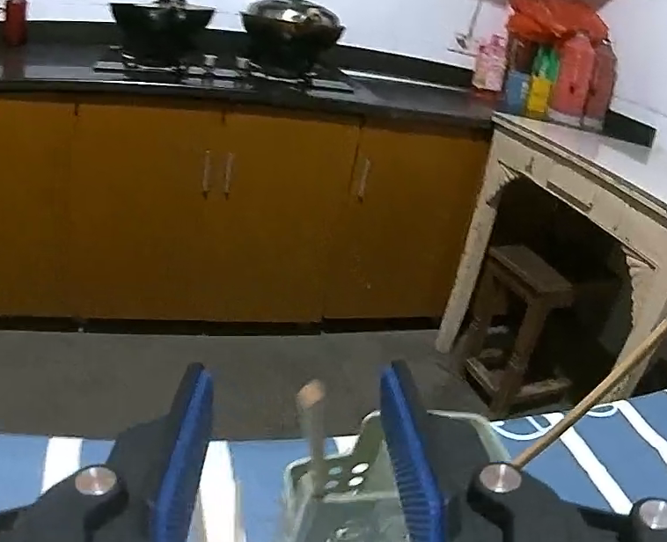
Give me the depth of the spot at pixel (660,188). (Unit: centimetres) Roughly 104.3 cm
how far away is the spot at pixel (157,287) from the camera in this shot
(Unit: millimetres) Roughly 1524 mm
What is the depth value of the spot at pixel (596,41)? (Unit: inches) Roughly 71.5 in
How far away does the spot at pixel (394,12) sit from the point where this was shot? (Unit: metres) Roughly 1.871 m
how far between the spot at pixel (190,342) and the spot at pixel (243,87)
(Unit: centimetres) Roughly 78.1 cm
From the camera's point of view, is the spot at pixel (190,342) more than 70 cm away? Yes
